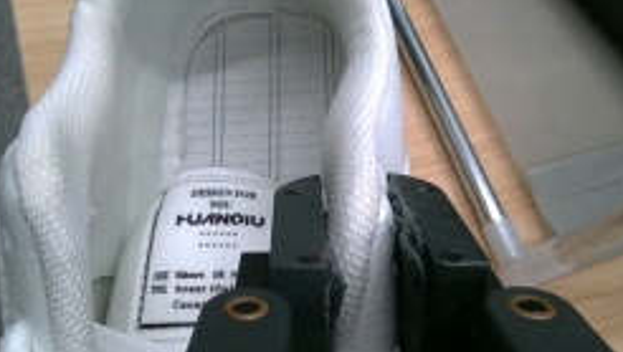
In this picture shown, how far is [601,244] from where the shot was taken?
0.539ft

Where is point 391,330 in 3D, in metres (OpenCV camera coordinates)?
(0.014, 0.027, 0.093)

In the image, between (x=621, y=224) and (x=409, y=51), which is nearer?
(x=621, y=224)

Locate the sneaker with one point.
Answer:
(254, 64)

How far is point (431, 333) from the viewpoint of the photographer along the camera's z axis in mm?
80

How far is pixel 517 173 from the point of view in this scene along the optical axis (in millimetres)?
233

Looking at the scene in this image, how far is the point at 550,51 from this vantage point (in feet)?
0.872

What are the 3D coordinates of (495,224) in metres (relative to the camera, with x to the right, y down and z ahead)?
(0.072, 0.019, 0.215)

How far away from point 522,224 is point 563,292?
3.1cm

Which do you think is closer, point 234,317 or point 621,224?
point 234,317

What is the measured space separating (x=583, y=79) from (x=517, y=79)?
0.112 ft

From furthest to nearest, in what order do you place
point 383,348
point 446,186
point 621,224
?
point 446,186 → point 621,224 → point 383,348

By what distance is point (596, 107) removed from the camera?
0.256 m

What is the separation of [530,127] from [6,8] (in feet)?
3.368

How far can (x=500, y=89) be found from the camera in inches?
9.83

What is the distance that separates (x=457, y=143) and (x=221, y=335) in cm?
18.2

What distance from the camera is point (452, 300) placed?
0.079 metres

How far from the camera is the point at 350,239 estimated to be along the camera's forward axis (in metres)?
0.094
